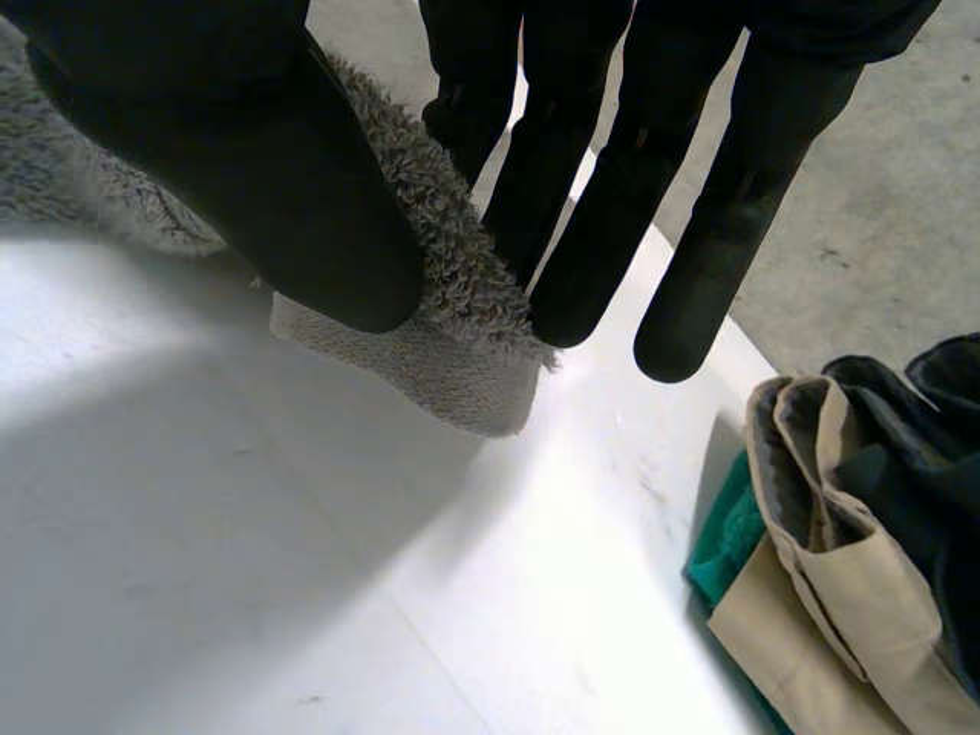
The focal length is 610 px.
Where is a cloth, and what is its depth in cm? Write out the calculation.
Position in the image: (865, 596)
Endpoints: (797, 589), (899, 546)
Size in the image = sqrt((899 - 797)^2 + (589 - 546)^2) = 111 px
Real size: about 3.6 cm
Distance from the camera = focal length * real size / size in the image = 610 * 3.6 / 111 = 19.8 cm
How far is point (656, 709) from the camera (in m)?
0.206
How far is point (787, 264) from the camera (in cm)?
58.5
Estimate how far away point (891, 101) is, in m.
0.511
